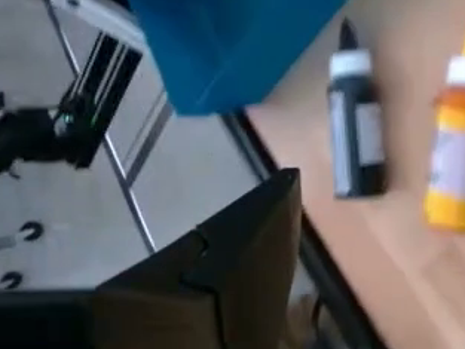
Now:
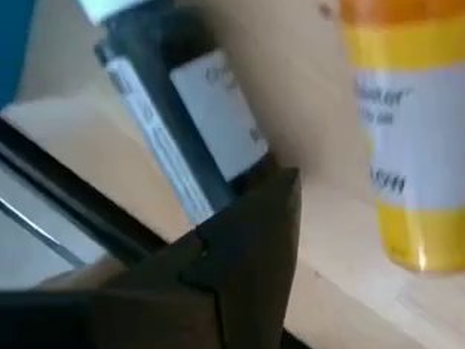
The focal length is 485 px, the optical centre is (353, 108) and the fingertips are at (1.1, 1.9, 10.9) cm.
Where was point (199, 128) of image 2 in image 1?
[358, 137]
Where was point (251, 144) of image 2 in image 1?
[377, 152]
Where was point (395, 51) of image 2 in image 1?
[455, 123]
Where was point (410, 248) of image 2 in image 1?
[437, 213]
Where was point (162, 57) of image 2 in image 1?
[354, 99]
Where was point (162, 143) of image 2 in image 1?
[340, 138]
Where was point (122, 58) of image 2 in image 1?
[339, 91]
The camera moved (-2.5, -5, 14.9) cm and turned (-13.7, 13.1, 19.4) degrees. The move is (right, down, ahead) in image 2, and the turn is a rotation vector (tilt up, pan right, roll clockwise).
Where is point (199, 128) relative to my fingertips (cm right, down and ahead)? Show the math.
Match in image 1: (358, 137)
Lens distortion: small
Corrected for the turn = (358, 137) rotated by (13.7, -13.1, -19.4) degrees = (236, 37)
Parallax in y = 37 - 128 = -91 px
Pixels from centre = 37 - 108 = -71 px
Depth = (focal length · move down - pixels from centre · move ahead) / parallax = (485 · (-5) - (-71) · 14.9) / (-91) = (-2425 - (-1057.9)) / (-91) = -1367.1 / (-91) = 15.0 cm
Right of the camera = (x - centre x) · depth / focal length = (199 - 353) · 15.0 / 485 = -4.8 cm
Down from the camera = (y - centre y) · depth / focal length = (128 - 108) · 15.0 / 485 = 0.6 cm
Offset = (right, down, depth) - fingertips = (-4.8, 0.6, 15.0) - (1.1, 1.9, 10.9) = (-5.9, -1.3, 4.1) cm
Between the fingers? no
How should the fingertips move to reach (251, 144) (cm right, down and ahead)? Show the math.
Match in image 1: (377, 152)
Lens distortion: small
Corrected for the turn = (377, 152) rotated by (13.7, -13.1, -19.4) degrees = (260, 45)
Parallax in y = 45 - 144 = -99 px
Pixels from centre = 45 - 108 = -63 px
Depth = (focal length · move down - pixels from centre · move ahead) / parallax = (485 · (-5) - (-63) · 14.9) / (-99) = (-2425 - (-938.7)) / (-99) = -1486.3 / (-99) = 15.0 cm
Right of the camera = (x - centre x) · depth / focal length = (251 - 353) · 15.0 / 485 = -3.2 cm
Down from the camera = (y - centre y) · depth / focal length = (144 - 108) · 15.0 / 485 = 1.1 cm
Offset = (right, down, depth) - fingertips = (-3.2, 1.1, 15.0) - (1.1, 1.9, 10.9) = (-4.3, -0.8, 4.1) cm
Between the fingers? no
